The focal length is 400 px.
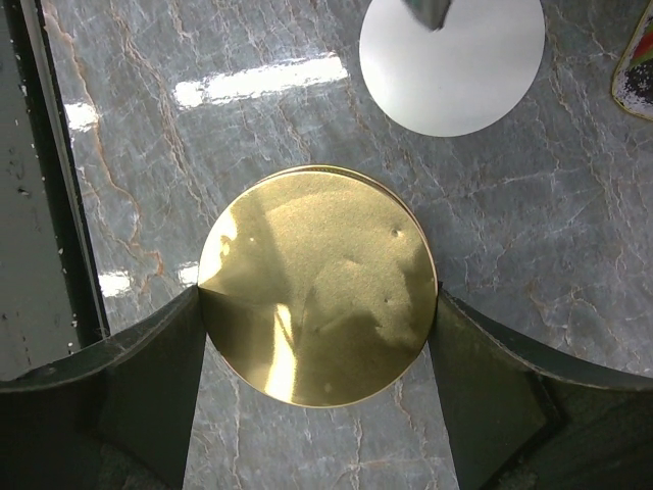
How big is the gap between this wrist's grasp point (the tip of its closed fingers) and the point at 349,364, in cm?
2.6

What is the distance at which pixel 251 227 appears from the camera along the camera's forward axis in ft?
0.43

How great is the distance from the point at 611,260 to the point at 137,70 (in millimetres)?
252

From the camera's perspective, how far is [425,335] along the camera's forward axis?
0.13 m

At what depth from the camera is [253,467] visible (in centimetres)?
23.6

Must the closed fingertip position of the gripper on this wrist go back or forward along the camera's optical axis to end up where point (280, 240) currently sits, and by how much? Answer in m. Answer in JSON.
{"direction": "back", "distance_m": 0.019}

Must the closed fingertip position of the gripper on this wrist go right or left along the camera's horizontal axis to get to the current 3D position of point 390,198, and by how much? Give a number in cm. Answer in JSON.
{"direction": "right", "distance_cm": 2.3}

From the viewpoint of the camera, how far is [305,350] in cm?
13.5

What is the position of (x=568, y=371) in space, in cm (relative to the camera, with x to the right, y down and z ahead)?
(4.6, 2.4, 7.5)

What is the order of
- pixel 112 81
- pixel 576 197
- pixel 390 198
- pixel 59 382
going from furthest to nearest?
pixel 112 81 > pixel 576 197 > pixel 390 198 > pixel 59 382

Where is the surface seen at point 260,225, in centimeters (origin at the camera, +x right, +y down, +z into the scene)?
(-2.1, -0.7, 13.0)

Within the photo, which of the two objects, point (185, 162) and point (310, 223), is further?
point (185, 162)

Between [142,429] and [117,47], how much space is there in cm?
19.5

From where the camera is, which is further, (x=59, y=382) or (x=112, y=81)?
(x=112, y=81)

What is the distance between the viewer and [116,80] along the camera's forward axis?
0.680ft

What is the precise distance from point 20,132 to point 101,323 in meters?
0.12

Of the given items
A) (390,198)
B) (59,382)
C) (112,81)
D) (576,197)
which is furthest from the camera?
(112,81)

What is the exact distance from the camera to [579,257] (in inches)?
7.39

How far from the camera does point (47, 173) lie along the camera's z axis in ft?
0.74

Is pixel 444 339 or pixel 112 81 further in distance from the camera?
pixel 112 81

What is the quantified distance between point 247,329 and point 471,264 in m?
0.12

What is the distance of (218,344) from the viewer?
0.14m

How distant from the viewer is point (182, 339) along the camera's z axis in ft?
0.38

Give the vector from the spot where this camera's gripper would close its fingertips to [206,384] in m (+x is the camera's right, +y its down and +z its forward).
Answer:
(-0.067, 0.060, 0.082)

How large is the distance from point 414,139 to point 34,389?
17.2 cm

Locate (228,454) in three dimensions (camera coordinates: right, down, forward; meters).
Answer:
(-0.058, 0.125, 0.237)

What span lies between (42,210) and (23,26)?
0.322ft
